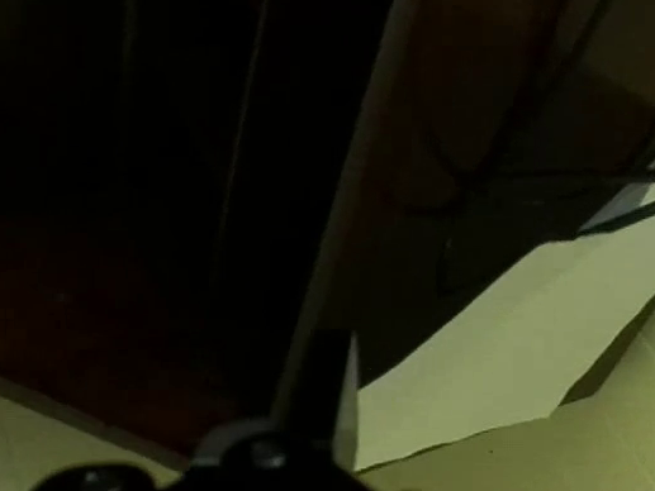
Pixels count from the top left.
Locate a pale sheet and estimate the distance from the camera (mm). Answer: (532, 327), 536 mm
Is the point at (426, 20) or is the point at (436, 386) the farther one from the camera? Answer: The point at (436, 386).
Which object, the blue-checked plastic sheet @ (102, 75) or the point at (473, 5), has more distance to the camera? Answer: No blue-checked plastic sheet in this image.
